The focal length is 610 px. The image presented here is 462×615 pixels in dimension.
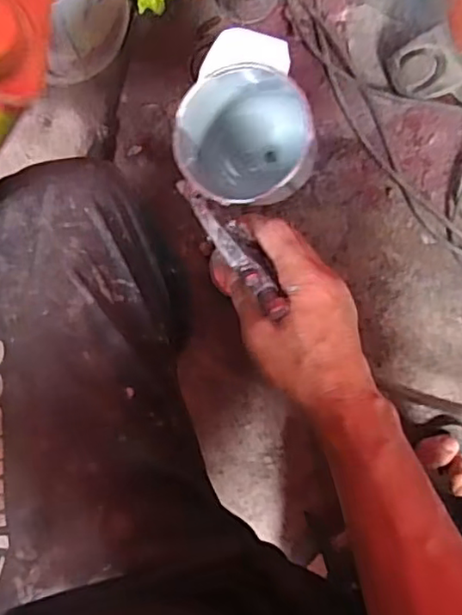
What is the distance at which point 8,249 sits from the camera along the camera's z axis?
1.297 ft

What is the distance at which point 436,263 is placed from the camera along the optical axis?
75.3 centimetres

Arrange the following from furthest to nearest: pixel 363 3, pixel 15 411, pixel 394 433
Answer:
pixel 363 3
pixel 394 433
pixel 15 411

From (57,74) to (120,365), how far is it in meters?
0.422

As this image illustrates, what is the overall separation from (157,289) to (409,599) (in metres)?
0.245

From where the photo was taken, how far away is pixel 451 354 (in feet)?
2.499

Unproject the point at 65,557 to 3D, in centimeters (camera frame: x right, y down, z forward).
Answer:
(-10.3, 15.3, 37.1)

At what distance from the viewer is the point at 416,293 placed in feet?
2.466

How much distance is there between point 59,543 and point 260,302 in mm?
206

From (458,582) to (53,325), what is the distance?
0.908 feet

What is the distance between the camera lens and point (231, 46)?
1.876 ft

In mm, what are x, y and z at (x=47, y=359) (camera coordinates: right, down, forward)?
(-120, 33, 385)

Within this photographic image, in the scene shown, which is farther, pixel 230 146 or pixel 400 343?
pixel 400 343

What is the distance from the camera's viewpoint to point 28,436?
14.92 inches

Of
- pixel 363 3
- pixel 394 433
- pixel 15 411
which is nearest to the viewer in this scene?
pixel 15 411

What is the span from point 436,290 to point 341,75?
0.904 feet

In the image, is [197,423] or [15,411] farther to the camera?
[197,423]

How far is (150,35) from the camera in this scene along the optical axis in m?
0.711

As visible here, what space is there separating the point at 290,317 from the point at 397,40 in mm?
452

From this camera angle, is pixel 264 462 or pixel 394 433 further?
pixel 264 462

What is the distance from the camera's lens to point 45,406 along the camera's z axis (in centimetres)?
38.2

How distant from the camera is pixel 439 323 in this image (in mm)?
757

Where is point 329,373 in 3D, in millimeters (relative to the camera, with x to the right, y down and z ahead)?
(63, 42, 421)
